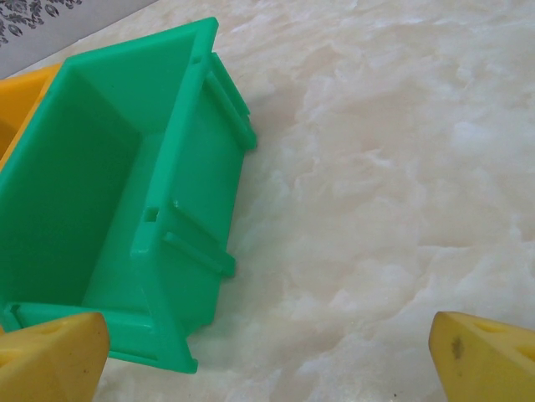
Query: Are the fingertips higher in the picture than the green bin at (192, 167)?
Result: No.
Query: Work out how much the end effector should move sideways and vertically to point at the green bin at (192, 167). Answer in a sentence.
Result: Move 3.7 cm to the left and 1.8 cm up to align with the green bin at (192, 167).
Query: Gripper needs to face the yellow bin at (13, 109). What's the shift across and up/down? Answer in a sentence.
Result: Shift it 20.8 cm to the left and 2.7 cm up.
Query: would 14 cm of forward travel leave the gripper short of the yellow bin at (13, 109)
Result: Yes
